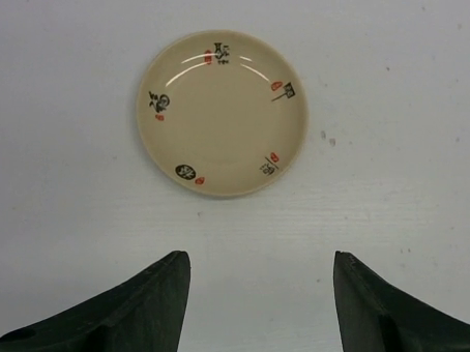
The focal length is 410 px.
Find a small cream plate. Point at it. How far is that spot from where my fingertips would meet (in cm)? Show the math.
Where the fingertips would meet: at (260, 261), depth ≈ 14.9 cm
Small cream plate: at (222, 110), depth ≈ 36.2 cm
Ahead = object depth − fingertip depth = 36.2 − 14.9 = 21.3 cm
Right of the fingertips ≈ -4.3 cm
Down from the fingertips ≈ -11.2 cm
Straight-line distance = √(ahead² + right² + down²) = √(21.3² + (-4.3)² + (-11.2)²) = 24.4 cm
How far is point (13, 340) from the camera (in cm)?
7.0
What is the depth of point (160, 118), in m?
0.350
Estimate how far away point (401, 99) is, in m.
0.400
